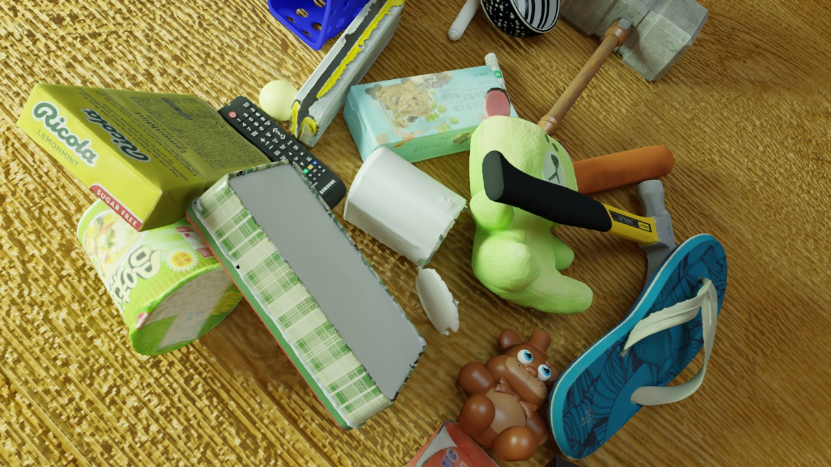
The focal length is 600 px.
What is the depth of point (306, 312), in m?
0.441
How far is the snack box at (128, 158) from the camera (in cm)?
48.4
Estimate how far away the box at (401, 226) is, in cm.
54.3
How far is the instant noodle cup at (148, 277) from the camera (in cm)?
46.5
